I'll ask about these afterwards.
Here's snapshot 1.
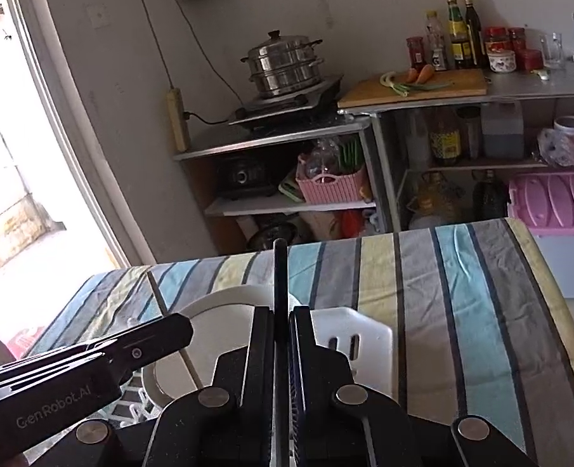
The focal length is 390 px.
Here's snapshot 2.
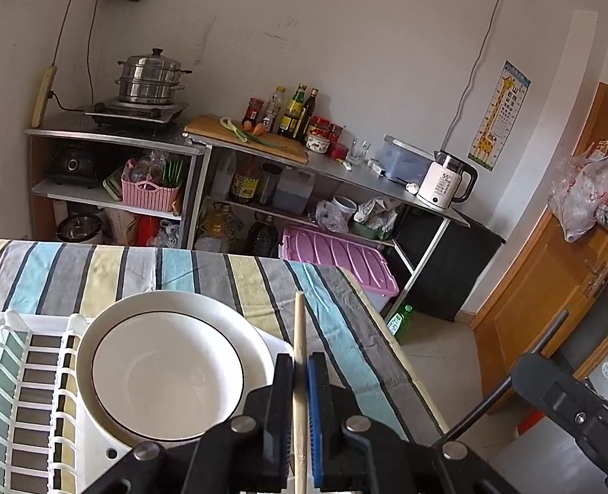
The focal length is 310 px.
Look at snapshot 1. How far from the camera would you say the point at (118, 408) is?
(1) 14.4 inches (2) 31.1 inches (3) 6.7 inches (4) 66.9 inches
(1)
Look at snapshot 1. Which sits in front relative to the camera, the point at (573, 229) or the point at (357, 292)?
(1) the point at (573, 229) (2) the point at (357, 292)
(2)
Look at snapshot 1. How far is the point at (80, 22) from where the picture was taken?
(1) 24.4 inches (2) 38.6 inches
(2)
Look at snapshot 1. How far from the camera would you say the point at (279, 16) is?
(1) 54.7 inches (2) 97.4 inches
(1)
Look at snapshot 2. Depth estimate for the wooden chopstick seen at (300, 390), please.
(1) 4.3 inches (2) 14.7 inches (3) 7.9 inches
(1)
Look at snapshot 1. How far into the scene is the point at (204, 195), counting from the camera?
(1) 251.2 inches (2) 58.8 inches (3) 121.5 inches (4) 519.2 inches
(2)
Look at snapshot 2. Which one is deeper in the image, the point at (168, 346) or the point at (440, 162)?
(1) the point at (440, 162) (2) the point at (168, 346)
(1)
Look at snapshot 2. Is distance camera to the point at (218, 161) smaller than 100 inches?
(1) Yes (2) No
(1)
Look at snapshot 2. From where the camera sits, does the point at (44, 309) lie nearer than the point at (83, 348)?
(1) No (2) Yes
(1)
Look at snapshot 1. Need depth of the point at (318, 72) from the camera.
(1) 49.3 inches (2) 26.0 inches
(1)
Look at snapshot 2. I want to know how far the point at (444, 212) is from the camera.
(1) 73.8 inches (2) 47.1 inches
(2)
